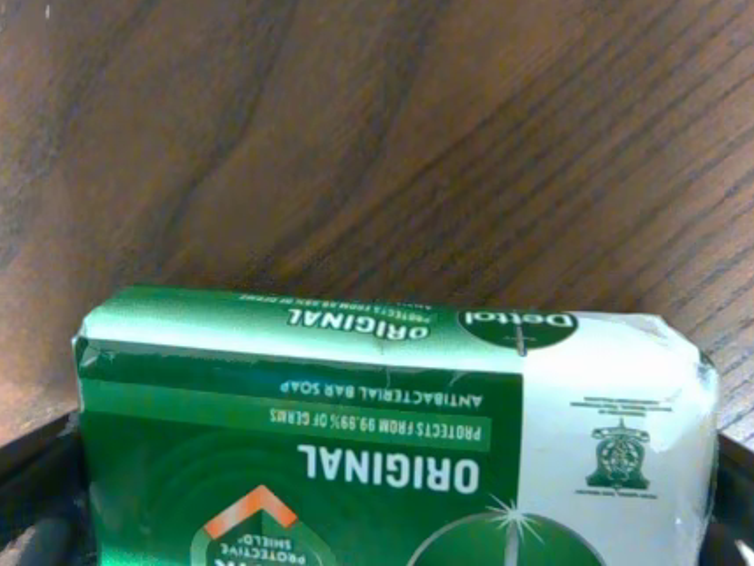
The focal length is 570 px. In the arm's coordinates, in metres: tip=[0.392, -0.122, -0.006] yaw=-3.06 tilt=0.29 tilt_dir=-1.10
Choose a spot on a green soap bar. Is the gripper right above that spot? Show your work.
Green soap bar: at (322, 433)
Where the gripper would land: (380, 456)
Error right in the picture ≈ -0.005 m
Error up in the picture ≈ 0.014 m
Picture right, in the arm's axes = (cos(yaw), sin(yaw)) = (cos(-3.06), sin(-3.06)) = (-0.997, -0.082)
Picture up, in the arm's axes = (-sin(yaw), cos(yaw)) = (0.082, -0.997)
Move = error right × picture right + error up × picture up = -0.005 × (-0.997, -0.082) + 0.014 × (0.082, -0.997) = (0.006, -0.014) m
Goal = tip + move = (0.392, -0.122) + (0.006, -0.014) = (0.398, -0.136) m
Distance to move = √(0.006² + (-0.014)²) = 0.015 m
Lined up (within 0.02 m)? 0.015 < 0.02, so yes
